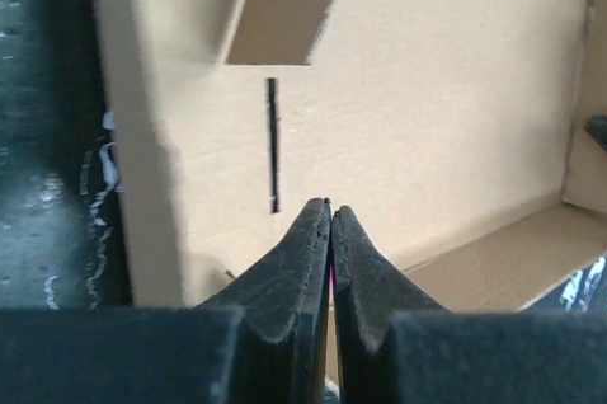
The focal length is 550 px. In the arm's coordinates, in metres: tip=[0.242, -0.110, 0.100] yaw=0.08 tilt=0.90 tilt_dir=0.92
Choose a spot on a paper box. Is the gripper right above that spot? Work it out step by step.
Paper box: at (372, 46)
Where the gripper would land: (190, 150)
Offset right in the picture ≈ 0.093 m
Offset up in the picture ≈ 0.036 m
Picture right, in the arm's axes = (cos(yaw), sin(yaw)) = (cos(0.08), sin(0.08)) = (0.997, 0.080)
Picture up, in the arm's axes = (-sin(yaw), cos(yaw)) = (-0.080, 0.997)
Move = offset right × picture right + offset up × picture up = 0.093 × (0.997, 0.080) + 0.036 × (-0.080, 0.997) = (0.090, 0.043) m
Target = tip + move = (0.242, -0.110) + (0.090, 0.043) = (0.332, -0.067) m
Length of the move = √(0.090² + 0.043²) = 0.100 m
Lined up (within 0.02 m)? 0.100 ≥ 0.02, so no
